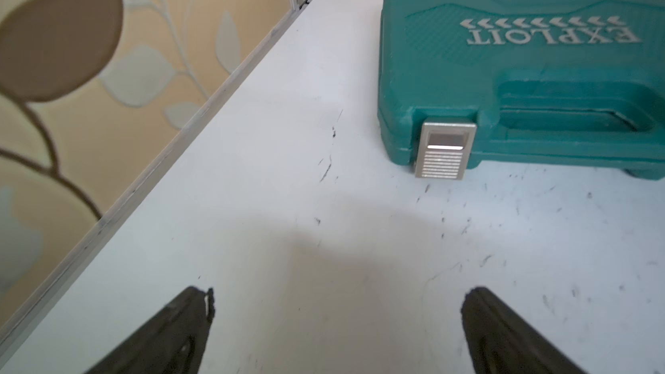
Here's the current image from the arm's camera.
Teleop check — nudging the hand 18cm forward, would it still be short of the teal tool case at pixel column 536, row 75? (Y/N)
N
Compute the lateral displacement of the teal tool case at pixel column 536, row 75 from the center of the fingertips. No need to be exact. Tell me briefly.
Should be 13cm to the right.
